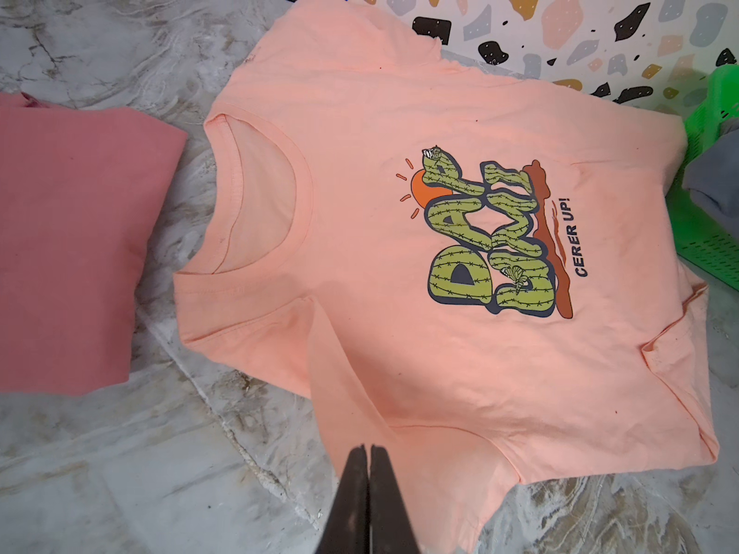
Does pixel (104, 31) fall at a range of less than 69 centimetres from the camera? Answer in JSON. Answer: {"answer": true}
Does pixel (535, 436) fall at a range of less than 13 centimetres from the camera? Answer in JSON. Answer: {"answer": false}
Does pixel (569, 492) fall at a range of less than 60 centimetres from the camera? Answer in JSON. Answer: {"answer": true}
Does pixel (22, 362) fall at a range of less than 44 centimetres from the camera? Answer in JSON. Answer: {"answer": true}
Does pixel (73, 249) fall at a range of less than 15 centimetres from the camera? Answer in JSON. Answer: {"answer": false}
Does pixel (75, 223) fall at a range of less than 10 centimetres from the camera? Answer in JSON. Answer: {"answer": false}
